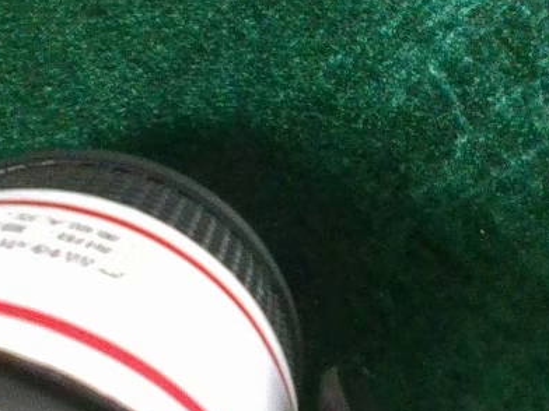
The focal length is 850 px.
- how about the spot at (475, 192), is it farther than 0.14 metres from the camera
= yes
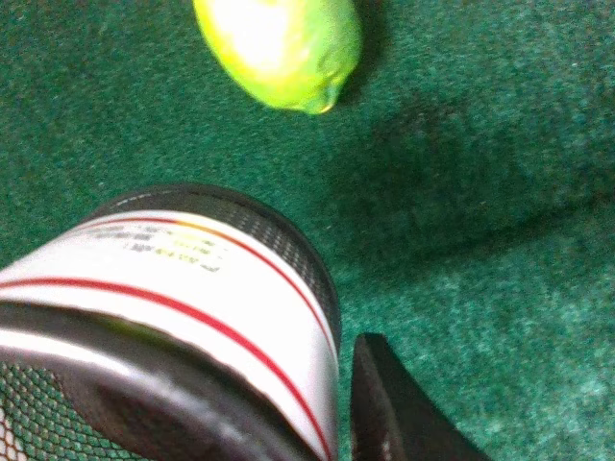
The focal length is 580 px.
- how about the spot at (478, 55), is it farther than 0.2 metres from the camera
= yes
